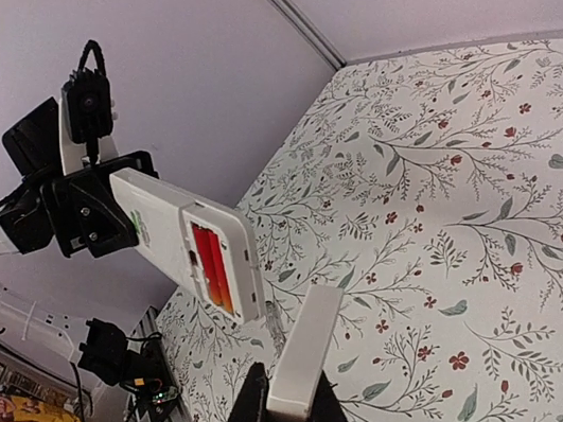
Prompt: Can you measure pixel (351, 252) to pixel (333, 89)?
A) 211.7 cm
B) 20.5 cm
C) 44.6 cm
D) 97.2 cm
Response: C

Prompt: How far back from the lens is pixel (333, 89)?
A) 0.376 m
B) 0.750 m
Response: B

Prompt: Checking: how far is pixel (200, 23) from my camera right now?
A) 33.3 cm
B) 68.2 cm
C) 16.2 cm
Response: B

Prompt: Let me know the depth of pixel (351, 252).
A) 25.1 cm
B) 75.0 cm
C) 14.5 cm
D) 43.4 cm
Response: D

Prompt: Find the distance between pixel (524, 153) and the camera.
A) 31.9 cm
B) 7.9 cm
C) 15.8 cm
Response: A

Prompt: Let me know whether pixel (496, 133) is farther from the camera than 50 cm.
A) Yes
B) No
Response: B

